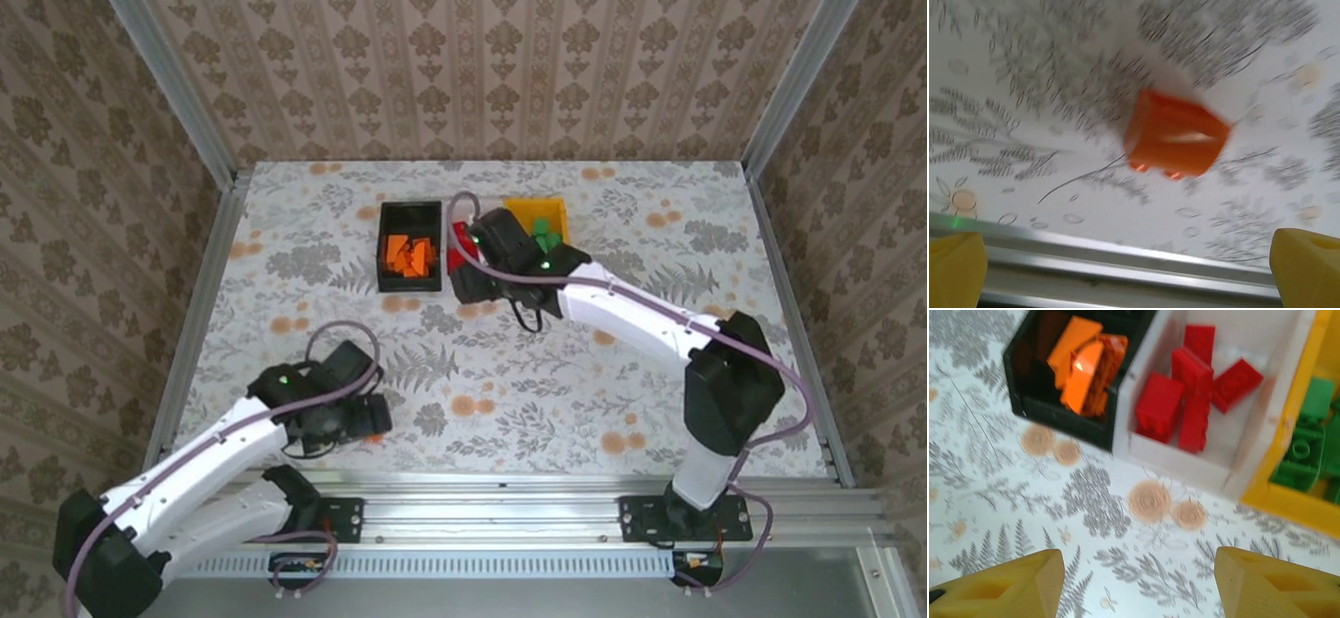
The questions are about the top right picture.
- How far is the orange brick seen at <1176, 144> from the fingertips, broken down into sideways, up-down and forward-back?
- 1.9 cm to the right, 0.8 cm up and 4.3 cm forward
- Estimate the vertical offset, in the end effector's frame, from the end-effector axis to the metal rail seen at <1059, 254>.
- 6.1 cm down
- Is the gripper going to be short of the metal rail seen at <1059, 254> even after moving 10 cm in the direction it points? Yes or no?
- No
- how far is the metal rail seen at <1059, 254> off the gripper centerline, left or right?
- 3.3 cm to the left
